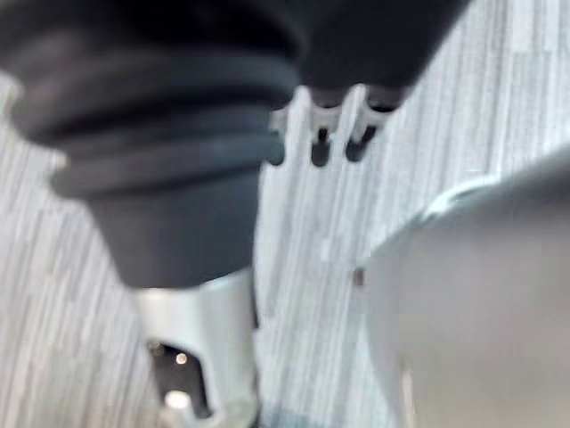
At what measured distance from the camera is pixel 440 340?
12.2 centimetres

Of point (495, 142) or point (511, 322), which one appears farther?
point (495, 142)

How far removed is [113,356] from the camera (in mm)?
767

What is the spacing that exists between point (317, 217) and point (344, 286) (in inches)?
5.97

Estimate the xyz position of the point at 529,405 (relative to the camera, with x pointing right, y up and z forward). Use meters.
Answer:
(0.075, -0.054, 0.077)

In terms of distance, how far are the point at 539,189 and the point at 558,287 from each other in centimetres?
3.4

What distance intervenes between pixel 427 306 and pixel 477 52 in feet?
1.988

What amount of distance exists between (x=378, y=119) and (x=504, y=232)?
0.073m

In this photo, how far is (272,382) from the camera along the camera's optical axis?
0.527 metres

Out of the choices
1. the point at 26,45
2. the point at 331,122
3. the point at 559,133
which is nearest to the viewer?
the point at 26,45

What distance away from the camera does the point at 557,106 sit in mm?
433

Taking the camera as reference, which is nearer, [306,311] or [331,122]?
[331,122]

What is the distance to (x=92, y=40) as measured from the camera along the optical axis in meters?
0.037

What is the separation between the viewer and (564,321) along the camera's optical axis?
0.070m

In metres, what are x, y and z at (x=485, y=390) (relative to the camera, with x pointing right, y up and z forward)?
(0.075, -0.060, 0.095)

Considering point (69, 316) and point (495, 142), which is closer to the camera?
point (495, 142)

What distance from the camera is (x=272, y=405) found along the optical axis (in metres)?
0.518

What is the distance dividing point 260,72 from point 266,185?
0.601 metres

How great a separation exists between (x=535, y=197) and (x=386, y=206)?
0.444m

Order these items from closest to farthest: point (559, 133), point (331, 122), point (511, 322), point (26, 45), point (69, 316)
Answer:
point (26, 45)
point (511, 322)
point (331, 122)
point (559, 133)
point (69, 316)

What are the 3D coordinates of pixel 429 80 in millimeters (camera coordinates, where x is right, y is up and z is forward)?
(305, 286, 535)

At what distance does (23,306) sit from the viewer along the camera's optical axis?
99.6 cm

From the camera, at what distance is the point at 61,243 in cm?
97.2
